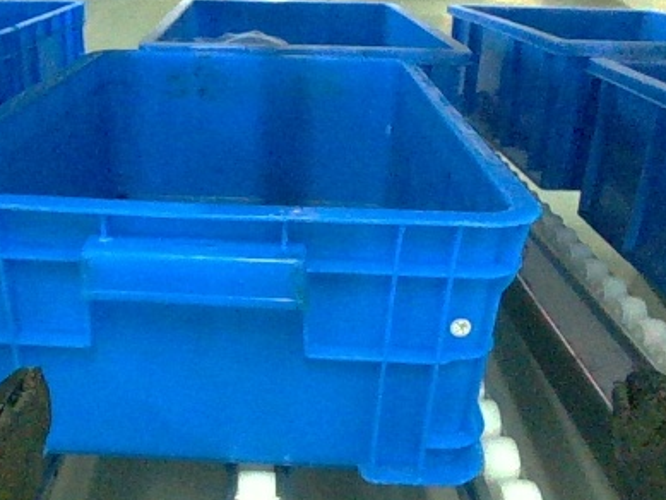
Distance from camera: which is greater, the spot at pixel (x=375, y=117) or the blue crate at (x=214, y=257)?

spot at pixel (x=375, y=117)

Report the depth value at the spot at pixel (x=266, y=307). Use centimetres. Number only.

31.1

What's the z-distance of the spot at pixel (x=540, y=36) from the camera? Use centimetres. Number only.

80.7

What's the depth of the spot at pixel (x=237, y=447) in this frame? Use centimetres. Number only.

37.4

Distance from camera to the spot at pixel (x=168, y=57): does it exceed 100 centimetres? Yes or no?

No

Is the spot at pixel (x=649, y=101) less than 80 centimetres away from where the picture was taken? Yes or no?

Yes

